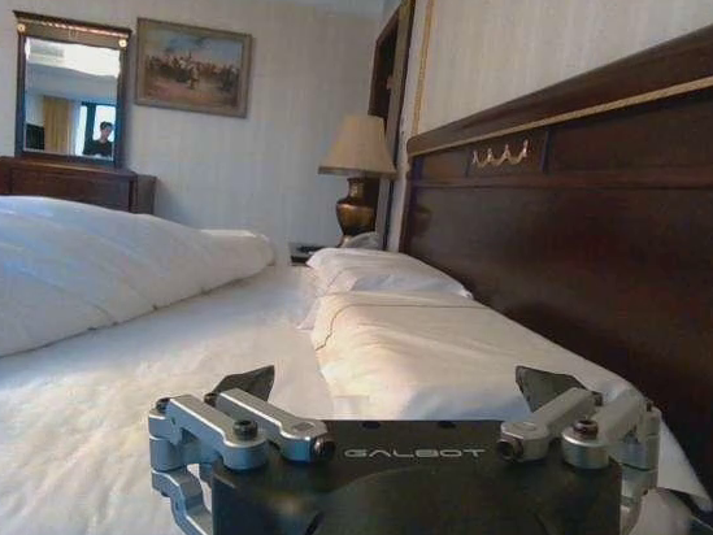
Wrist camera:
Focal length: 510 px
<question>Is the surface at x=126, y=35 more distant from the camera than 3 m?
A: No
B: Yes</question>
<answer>B</answer>
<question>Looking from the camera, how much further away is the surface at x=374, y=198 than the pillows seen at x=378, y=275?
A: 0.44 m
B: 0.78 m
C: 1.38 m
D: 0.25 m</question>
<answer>C</answer>
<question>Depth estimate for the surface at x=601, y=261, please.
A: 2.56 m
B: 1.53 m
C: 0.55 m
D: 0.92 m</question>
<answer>D</answer>
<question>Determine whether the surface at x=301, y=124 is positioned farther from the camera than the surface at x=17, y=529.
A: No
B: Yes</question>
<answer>B</answer>
